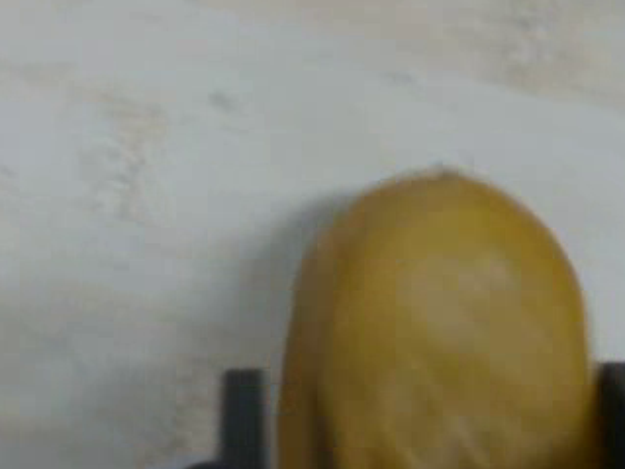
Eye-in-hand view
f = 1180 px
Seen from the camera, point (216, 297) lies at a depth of 24.0 cm.
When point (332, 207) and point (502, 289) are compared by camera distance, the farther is point (332, 207).
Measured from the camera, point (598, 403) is 18.9 cm away.
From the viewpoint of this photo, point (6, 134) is 24.1 cm away.
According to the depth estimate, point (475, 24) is 25.5 cm from the camera.
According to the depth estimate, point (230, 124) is 24.6 cm from the camera.
